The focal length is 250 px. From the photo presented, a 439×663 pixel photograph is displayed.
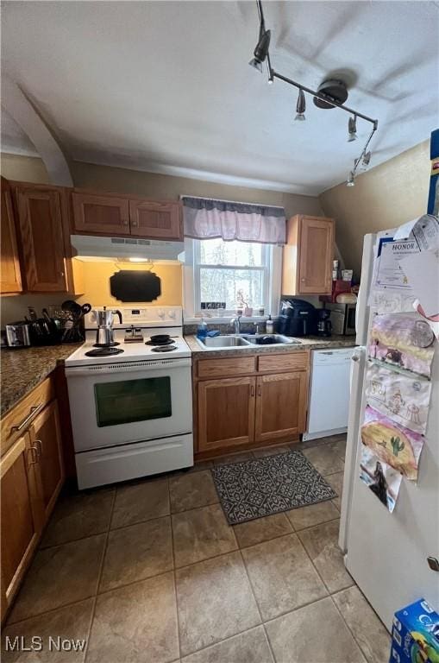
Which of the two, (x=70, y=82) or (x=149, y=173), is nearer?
(x=70, y=82)

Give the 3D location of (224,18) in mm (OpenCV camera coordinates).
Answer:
(21, -1250, 999)

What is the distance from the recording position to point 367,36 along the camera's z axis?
3.48ft

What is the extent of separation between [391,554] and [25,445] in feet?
5.58

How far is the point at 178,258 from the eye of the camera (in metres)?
2.06

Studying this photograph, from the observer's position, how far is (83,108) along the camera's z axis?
5.01 ft

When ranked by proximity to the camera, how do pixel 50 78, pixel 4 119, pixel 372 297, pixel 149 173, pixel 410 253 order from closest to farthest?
pixel 410 253 < pixel 372 297 < pixel 50 78 < pixel 4 119 < pixel 149 173

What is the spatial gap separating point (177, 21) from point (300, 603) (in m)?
2.59

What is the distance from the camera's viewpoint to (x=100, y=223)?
1.93 metres

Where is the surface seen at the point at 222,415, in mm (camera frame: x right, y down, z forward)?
(22, 704, 2094)

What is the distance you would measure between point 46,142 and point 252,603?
3.00 metres

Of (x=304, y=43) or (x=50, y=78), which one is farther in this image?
(x=50, y=78)

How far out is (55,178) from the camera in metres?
2.00

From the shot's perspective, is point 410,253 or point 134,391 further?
point 134,391

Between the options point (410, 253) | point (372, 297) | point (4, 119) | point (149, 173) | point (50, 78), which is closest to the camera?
point (410, 253)

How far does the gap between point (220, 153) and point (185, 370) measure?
1773mm

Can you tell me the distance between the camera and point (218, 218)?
2457 millimetres

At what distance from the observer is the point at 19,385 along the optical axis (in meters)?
1.21

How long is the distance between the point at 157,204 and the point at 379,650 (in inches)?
109

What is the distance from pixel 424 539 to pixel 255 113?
2.26 m

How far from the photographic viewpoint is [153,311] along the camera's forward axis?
235 centimetres

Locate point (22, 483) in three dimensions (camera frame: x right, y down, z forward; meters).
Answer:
(-0.95, 0.73, 1.20)

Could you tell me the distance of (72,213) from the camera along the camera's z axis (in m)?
1.88
